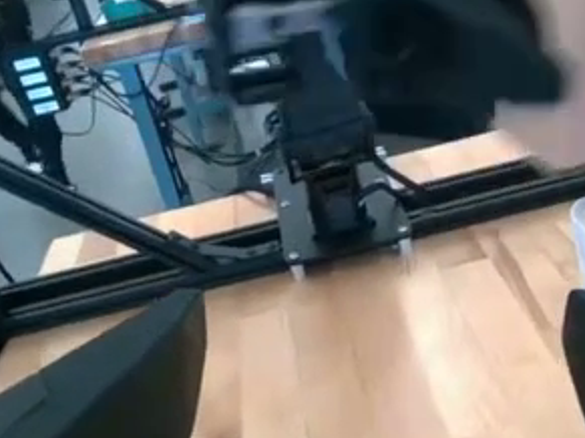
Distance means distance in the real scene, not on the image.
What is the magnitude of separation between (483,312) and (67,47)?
1584 millimetres

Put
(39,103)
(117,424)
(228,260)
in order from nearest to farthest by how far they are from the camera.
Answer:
(117,424)
(228,260)
(39,103)

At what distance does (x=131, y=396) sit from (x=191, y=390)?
2.2cm

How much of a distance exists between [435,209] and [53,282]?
0.393 metres

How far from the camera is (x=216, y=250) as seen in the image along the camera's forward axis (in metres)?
0.638

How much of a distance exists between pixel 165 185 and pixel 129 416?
194.9 cm

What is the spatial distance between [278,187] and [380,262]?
0.539 feet

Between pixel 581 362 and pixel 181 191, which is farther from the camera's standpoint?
pixel 181 191

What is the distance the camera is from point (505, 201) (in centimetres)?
62.9

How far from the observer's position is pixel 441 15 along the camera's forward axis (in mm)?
206

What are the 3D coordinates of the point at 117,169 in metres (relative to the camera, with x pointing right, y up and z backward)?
(-0.711, 0.203, -2.695)

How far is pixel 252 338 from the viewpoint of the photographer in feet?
1.841

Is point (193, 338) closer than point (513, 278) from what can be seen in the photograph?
Yes

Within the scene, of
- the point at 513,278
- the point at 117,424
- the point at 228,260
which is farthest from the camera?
the point at 228,260

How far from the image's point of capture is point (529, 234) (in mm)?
597

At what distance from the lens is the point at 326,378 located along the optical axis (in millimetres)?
498

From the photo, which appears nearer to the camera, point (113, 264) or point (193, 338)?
point (193, 338)

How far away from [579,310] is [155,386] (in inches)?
2.67

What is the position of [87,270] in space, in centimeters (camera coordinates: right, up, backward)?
(-21.1, -5.3, -68.3)

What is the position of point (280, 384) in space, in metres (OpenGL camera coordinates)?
(-0.009, -0.128, -0.504)

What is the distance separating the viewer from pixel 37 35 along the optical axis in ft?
6.034

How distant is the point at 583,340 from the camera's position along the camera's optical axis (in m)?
0.101

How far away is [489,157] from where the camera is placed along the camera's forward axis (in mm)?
722
